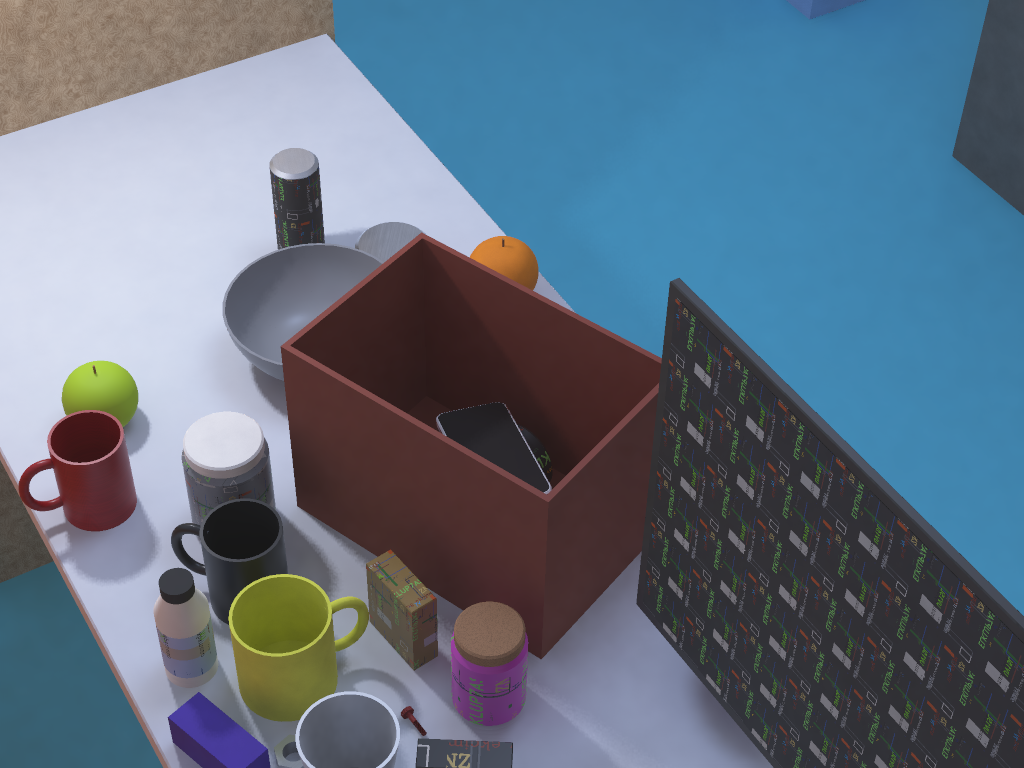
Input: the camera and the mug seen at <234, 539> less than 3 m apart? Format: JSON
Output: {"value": true}
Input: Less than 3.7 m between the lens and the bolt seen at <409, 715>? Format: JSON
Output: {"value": true}
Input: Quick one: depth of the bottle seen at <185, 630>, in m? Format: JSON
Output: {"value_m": 1.58}
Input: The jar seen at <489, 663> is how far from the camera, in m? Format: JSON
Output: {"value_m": 1.55}
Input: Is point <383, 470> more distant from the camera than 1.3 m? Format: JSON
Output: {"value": true}
